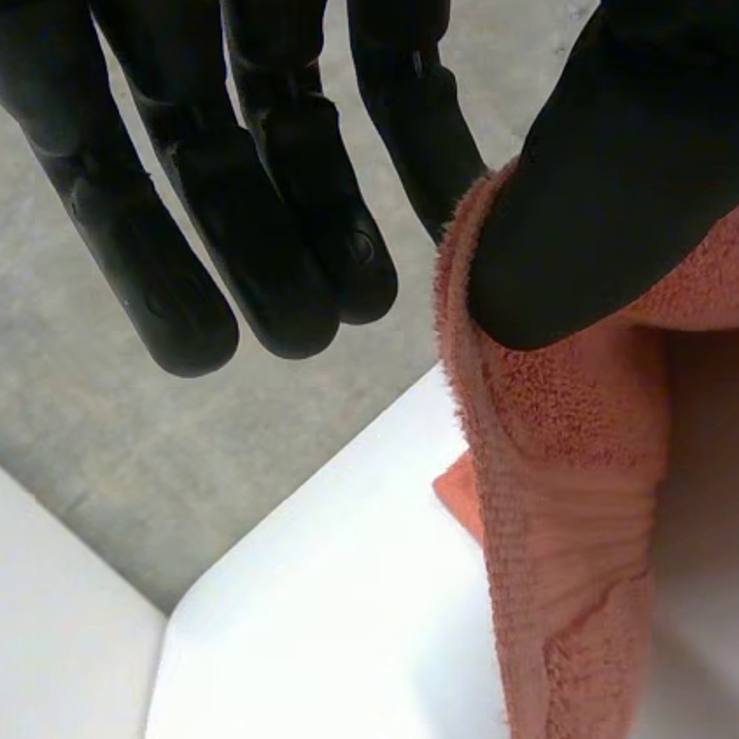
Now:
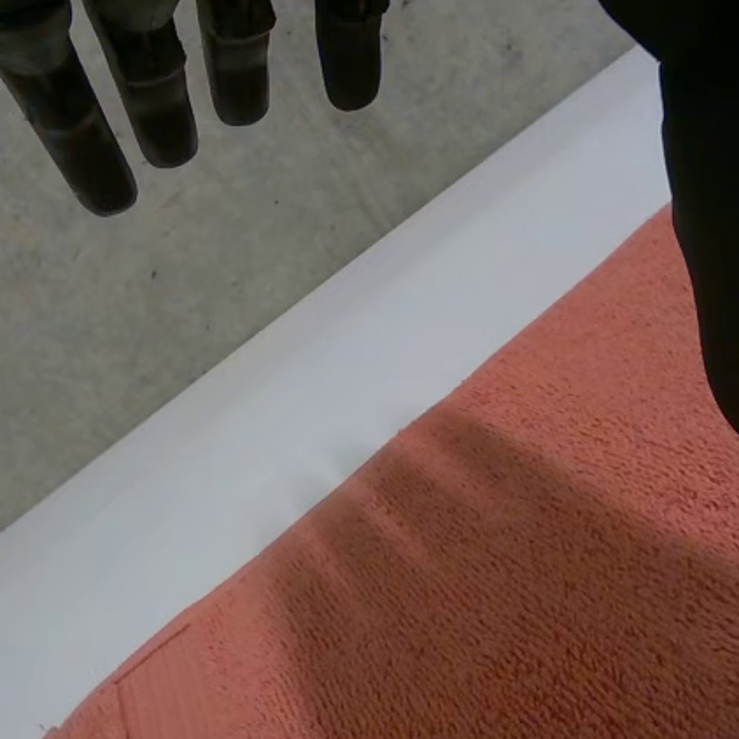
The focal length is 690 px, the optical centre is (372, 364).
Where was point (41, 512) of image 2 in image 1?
[282, 516]
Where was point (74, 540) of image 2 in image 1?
[328, 540]
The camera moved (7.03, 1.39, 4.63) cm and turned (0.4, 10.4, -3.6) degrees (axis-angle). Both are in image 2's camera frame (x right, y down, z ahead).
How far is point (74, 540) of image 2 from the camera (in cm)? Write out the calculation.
In image 1: (328, 540)
Lens distortion: small
Without the rotation = (328, 540) rotated by (-0.4, -10.4, 3.6) degrees = (188, 543)
Shift in x = 188 - 74 = 114 px
Pixels from centre = 188 - 372 = -184 px
Depth = (focal length * move right - pixels from centre * move ahead) / shift = (690 * 7.03 - (-184) * 4.63) / 114 = (4850.7 - (-851.92)) / 114 = 5702.62 / 114 = 50.0 cm
